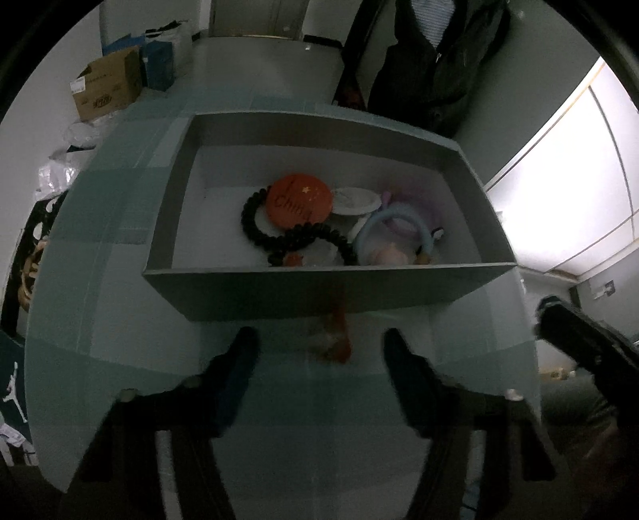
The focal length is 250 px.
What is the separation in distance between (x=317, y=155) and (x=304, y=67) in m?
1.567

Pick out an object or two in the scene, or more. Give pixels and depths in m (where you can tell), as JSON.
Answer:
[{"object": "cardboard box", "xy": [106, 90]}, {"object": "pale blue ring", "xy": [393, 228]}, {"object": "red round badge", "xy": [300, 202], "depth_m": 0.145}, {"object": "black bead bracelet", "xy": [256, 228]}, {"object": "white dish", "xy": [354, 200], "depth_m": 0.162}, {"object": "grey open box", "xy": [304, 286], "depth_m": 0.090}]

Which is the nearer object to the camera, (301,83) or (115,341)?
(115,341)

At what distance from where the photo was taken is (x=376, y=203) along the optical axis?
0.155 m

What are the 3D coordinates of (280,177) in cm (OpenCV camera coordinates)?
(-2.6, -6.4, 15.6)

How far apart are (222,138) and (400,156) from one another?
11.7cm

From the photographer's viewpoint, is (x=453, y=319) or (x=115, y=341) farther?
(x=453, y=319)

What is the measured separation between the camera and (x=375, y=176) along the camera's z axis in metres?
0.165

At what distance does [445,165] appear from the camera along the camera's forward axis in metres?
0.157

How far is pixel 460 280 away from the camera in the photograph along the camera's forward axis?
0.378 ft

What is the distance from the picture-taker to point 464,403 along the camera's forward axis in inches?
2.40

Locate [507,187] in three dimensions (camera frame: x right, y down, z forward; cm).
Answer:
(35.5, -16.1, 34.3)

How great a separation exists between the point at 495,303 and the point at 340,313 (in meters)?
0.151

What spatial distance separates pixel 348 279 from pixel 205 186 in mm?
122

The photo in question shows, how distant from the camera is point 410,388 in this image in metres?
0.087

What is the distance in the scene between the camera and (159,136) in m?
0.164

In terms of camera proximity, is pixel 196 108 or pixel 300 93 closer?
pixel 196 108

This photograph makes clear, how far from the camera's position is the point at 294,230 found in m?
0.135
